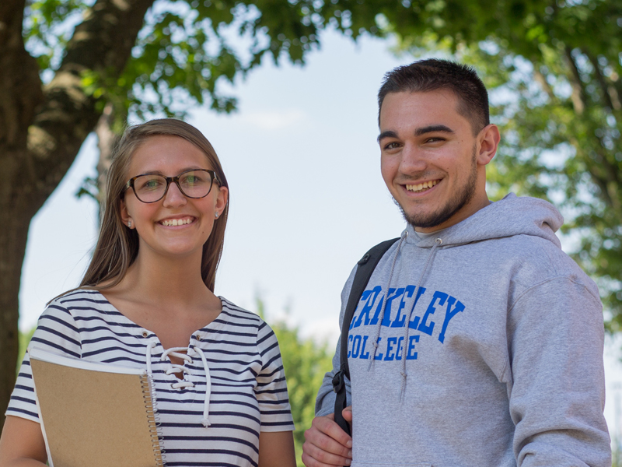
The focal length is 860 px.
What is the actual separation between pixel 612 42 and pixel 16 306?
5.14 m

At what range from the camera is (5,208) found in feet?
18.6

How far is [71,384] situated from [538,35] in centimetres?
608

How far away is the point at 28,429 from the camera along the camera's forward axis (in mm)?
2379

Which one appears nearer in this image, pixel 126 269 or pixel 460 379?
pixel 460 379

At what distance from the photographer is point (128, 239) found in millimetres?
2860

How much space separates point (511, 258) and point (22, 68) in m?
4.67

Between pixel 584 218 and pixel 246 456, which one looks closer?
pixel 246 456

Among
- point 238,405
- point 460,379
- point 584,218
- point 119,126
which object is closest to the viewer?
point 460,379

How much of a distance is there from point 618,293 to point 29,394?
44.6ft

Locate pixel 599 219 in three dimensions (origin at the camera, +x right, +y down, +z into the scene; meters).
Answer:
(4.87, -0.23, 14.60)

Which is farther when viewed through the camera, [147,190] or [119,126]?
[119,126]

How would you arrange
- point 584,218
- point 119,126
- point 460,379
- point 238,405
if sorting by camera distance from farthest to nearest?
1. point 584,218
2. point 119,126
3. point 238,405
4. point 460,379

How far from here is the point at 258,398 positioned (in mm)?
2724

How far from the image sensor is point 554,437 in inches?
78.0

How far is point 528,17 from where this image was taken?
24.2 ft

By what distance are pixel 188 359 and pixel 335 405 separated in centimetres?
46

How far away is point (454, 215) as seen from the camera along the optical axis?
8.04ft

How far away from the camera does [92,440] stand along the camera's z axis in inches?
89.9

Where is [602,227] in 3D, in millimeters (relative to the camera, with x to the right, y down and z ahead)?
(4889, -98, 14499)

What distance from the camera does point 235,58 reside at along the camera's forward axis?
8084mm

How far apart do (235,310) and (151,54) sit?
5.77 m

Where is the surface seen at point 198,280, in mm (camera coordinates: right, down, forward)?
(-377, 158, 2873)
